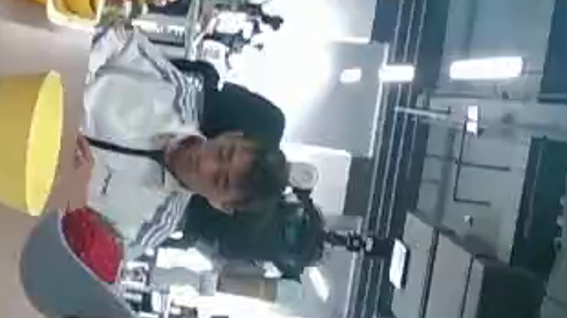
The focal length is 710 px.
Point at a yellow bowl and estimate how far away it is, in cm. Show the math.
Location: (22, 141)
Endpoints: (9, 206), (22, 75)
Size in pixels = √((22 - 9)² + (206 - 75)²) = 132 px
Real size ≈ 10.1 cm
Distance = focal length · real size / size in pixels = 710 · 10.1 / 132 = 54.3 cm
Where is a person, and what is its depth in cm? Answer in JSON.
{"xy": [185, 148], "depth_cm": 169.8}
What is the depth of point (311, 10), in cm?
652.7
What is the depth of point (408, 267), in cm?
657.8
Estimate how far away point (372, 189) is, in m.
6.83
